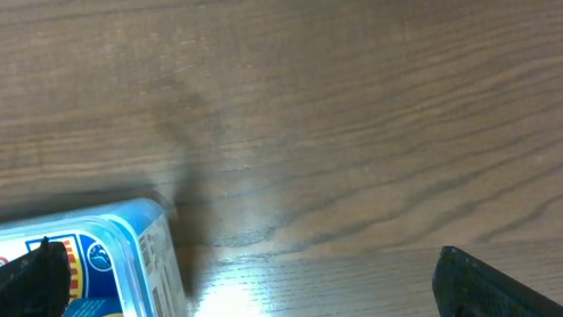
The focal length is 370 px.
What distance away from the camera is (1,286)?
0.067 m

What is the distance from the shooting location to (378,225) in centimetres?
27.1

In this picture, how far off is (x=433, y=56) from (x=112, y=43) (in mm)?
227

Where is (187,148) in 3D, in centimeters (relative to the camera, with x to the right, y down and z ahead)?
(-6.9, -0.7, 26.6)

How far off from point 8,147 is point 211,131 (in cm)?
16.0

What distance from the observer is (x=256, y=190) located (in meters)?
0.269

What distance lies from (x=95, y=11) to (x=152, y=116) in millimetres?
88

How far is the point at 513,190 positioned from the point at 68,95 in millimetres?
325

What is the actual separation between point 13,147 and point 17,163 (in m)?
0.013

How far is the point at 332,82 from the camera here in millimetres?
259

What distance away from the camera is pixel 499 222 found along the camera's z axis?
26.9cm

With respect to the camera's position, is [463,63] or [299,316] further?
[299,316]

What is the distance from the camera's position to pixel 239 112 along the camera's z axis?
26.2cm

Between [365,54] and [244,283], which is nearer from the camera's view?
[365,54]

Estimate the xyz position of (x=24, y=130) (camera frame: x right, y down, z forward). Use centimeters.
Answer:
(-19.7, -2.1, 26.6)

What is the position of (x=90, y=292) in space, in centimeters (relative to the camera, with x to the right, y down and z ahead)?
(-12.7, 8.9, 24.0)

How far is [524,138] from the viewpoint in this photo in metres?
0.263

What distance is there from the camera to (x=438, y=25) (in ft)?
0.833

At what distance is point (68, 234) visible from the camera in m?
0.231

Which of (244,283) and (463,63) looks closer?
(463,63)

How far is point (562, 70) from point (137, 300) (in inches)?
11.79
